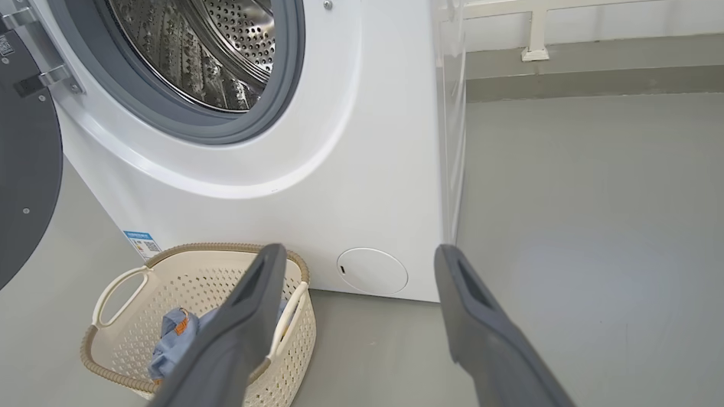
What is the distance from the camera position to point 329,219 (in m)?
0.500

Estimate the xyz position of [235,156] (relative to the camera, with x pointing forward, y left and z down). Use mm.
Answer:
(495, 169, -62)

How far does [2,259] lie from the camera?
0.442m

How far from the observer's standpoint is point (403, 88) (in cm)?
35.7

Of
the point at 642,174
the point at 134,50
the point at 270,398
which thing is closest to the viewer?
the point at 270,398

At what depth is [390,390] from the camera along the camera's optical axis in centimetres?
49.4

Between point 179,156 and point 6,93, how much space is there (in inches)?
7.98

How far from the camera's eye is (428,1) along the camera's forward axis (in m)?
0.307

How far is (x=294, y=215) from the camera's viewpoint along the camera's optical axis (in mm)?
512

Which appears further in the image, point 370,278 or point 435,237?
point 370,278

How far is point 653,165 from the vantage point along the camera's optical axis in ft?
2.468

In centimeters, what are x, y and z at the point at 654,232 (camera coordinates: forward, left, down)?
(62.2, -46.5, 4.6)

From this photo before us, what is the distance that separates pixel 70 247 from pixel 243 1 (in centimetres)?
74.7

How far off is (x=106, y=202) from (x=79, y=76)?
0.752ft

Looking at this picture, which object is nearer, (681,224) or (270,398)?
(270,398)

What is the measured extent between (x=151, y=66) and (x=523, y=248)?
0.632 meters

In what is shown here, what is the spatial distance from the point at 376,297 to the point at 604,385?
310 mm

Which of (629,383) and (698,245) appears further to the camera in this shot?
(698,245)

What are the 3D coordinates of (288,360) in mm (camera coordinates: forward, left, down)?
(443, 86, 182)

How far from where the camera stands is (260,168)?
0.496m

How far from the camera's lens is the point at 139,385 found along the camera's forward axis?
0.421m

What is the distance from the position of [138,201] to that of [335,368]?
39.9cm

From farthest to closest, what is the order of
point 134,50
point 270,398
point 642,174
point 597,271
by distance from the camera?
point 642,174, point 597,271, point 134,50, point 270,398
